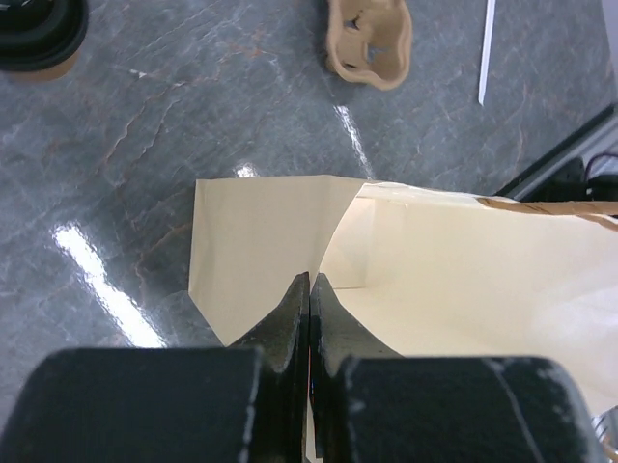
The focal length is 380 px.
Taking the spot at (297,42) as the closer one, how much farther is the spot at (513,142)?
16.8 cm
the depth at the spot at (425,184)?
49.3 cm
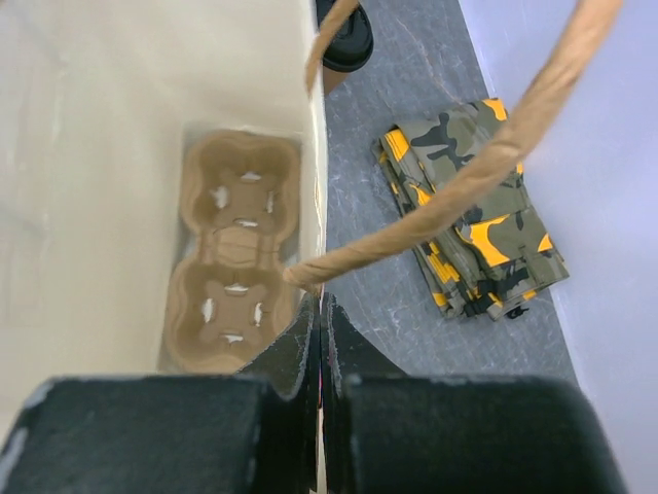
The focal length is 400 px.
the depth at the spot at (477,49)?
68.5 cm
